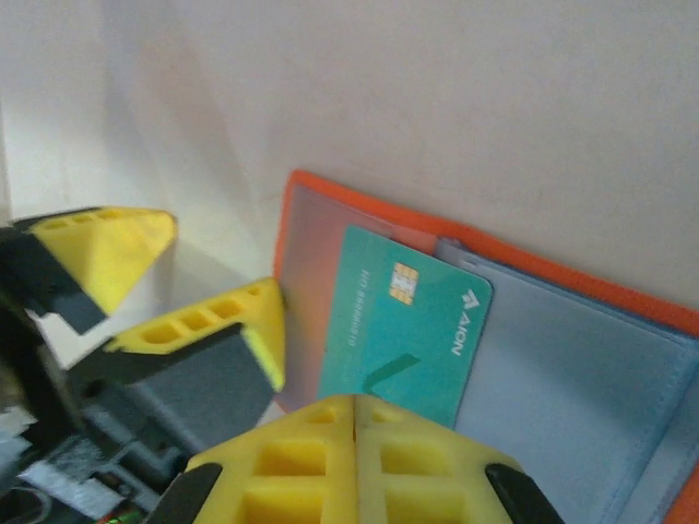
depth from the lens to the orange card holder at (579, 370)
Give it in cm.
approximately 10.3 centimetres
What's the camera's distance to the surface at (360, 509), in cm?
approximately 5.5 centimetres
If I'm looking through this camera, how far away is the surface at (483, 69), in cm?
approximately 11.3 centimetres
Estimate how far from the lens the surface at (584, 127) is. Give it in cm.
approximately 9.9 centimetres
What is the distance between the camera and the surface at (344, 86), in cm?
approximately 14.5 centimetres
